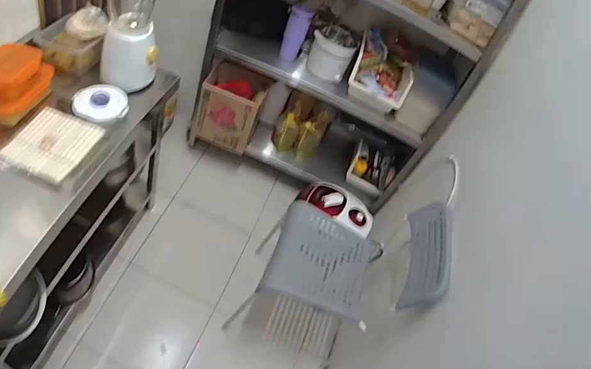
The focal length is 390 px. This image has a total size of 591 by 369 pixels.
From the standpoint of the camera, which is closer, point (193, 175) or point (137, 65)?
point (137, 65)

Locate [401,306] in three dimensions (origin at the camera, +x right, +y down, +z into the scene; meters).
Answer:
(0.320, 0.337, 1.065)

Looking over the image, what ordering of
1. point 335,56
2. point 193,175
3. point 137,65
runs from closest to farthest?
point 137,65 < point 335,56 < point 193,175

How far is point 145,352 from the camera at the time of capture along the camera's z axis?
1279 millimetres

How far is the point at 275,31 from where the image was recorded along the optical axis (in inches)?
88.78

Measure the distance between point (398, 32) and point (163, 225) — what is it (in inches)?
51.65

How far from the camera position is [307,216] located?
55.29 inches

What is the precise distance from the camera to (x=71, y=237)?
98.3 cm

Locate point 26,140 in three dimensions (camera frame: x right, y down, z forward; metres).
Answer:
(-0.650, -0.123, 0.792)

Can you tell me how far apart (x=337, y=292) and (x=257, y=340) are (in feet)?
1.519

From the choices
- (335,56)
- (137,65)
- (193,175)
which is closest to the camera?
(137,65)

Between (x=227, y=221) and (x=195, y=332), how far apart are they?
53.6 centimetres

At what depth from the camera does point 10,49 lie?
77.7 centimetres

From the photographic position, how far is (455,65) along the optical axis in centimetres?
155.7

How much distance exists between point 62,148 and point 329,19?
130.3cm

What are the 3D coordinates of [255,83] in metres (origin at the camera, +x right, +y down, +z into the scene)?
(-0.165, -0.457, 1.725)

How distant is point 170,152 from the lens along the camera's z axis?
73.73 inches

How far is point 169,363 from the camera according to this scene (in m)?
1.291

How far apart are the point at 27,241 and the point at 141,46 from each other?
61.0 cm

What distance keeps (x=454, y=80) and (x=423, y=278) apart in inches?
32.90

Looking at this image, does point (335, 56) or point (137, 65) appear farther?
point (335, 56)

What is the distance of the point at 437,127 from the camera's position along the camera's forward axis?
153.8 cm
